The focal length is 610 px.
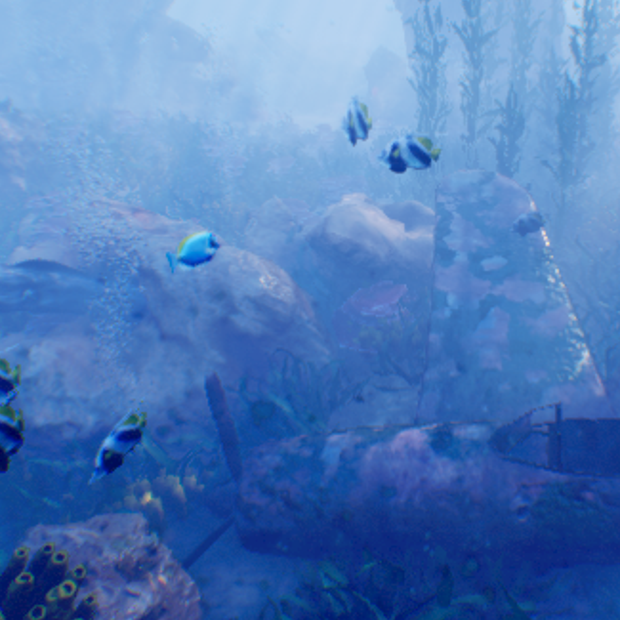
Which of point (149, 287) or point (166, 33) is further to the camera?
point (166, 33)

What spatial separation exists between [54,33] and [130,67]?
11.3 feet

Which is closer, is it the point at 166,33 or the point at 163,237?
the point at 163,237

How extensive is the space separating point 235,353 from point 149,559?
4569mm

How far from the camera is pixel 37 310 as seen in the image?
11.8 m

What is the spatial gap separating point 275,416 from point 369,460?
286 cm

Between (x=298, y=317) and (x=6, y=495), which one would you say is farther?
(x=298, y=317)

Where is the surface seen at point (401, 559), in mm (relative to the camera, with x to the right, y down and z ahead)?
(1000, 2488, 6634)

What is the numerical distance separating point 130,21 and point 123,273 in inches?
738

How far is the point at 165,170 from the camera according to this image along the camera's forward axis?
1880 cm

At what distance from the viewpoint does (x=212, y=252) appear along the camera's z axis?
240 inches

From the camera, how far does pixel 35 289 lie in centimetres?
1133

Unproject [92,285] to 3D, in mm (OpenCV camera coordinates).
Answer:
(-3891, -590, 12267)

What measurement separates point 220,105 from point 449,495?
27.8 m

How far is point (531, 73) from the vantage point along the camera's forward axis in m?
21.4

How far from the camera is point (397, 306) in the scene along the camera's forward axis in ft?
37.1

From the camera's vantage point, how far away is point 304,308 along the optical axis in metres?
11.1

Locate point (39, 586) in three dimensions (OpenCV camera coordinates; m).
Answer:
(-2.02, 2.07, 5.61)

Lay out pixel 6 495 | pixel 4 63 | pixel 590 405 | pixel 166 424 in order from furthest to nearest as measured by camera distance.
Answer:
pixel 4 63
pixel 166 424
pixel 6 495
pixel 590 405

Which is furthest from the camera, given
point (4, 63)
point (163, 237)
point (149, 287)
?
point (4, 63)

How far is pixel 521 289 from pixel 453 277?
1162 millimetres

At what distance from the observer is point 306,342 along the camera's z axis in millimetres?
10836

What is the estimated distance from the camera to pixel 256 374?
33.5ft
